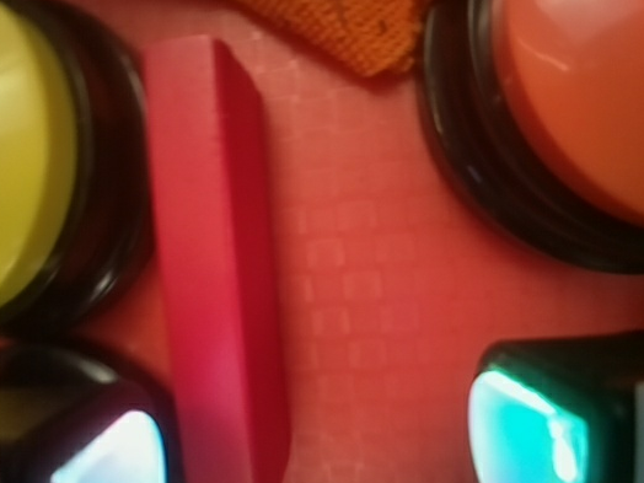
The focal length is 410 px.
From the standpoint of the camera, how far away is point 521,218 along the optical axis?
0.261 feet

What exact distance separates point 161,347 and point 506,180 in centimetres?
8.9

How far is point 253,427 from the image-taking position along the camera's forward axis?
0.239ft

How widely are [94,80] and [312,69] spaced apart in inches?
1.88

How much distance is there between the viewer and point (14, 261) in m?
0.07

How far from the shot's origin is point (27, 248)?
0.235 ft

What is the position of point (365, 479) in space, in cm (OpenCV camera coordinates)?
(1.1, 5.9, 9.7)

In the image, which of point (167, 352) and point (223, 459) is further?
point (167, 352)

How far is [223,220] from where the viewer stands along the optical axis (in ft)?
0.23

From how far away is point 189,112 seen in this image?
7.1 cm

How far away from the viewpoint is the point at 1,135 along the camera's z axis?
0.07 m

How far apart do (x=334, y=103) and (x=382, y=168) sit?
1.9 centimetres

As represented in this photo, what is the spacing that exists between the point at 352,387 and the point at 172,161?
65 millimetres

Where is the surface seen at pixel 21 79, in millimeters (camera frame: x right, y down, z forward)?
(-55, -30, 70)

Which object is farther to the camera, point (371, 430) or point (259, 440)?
point (371, 430)

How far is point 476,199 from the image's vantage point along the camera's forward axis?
8.3 cm

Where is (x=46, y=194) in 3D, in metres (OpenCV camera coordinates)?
(-0.050, -0.009, 0.071)

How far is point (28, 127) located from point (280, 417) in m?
0.08

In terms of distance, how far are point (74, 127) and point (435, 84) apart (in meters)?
0.07

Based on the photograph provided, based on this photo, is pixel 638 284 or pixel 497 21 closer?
pixel 497 21

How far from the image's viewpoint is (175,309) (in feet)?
0.24
